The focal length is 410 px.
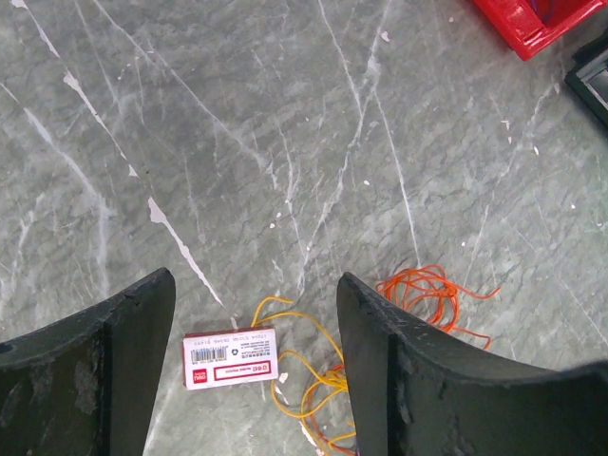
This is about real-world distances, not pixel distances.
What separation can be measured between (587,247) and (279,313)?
0.32 meters

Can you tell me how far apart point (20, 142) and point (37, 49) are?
7.4cm

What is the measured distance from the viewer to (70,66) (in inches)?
11.91

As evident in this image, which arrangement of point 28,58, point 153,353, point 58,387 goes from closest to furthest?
point 58,387 < point 153,353 < point 28,58

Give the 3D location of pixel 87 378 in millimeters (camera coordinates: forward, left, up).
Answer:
(76, 42, -29)

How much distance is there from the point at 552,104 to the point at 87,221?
0.45 meters

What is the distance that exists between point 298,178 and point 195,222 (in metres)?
0.09

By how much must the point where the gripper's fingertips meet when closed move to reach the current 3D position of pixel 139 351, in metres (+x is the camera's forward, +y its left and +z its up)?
(-0.044, 0.026, -0.014)

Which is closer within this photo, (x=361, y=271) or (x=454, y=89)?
(x=361, y=271)

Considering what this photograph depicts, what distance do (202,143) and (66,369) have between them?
0.914ft

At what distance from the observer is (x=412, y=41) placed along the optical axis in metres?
0.40

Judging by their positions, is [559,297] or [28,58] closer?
[28,58]

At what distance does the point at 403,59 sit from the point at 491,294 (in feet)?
0.77

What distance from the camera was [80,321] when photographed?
90 mm

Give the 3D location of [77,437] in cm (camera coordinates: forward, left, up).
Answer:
(7.1, 4.2, -3.9)

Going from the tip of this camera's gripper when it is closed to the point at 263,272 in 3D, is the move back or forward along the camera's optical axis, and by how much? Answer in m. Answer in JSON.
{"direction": "forward", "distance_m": 0.182}

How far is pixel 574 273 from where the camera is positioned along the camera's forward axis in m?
0.42

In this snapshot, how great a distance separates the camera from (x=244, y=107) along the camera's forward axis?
34.0 cm

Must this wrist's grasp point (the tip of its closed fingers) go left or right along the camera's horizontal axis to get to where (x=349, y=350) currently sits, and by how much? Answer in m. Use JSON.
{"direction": "right", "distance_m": 0.032}

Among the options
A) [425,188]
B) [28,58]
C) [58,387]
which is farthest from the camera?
[425,188]

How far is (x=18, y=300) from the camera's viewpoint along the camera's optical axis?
276 millimetres

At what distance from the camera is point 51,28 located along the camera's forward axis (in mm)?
301

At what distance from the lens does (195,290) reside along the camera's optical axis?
31.3 cm

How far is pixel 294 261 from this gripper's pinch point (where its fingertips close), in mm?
191

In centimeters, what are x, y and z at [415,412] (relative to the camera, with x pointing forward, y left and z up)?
(7.1, -1.9, -3.2)

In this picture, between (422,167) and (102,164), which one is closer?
(102,164)

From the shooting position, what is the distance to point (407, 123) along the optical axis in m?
0.38
